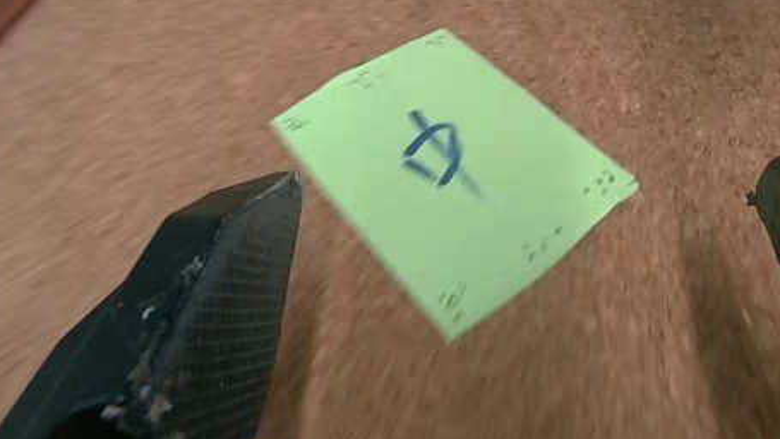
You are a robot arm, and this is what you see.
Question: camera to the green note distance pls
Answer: 0.151 m

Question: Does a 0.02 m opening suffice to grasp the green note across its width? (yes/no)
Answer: no

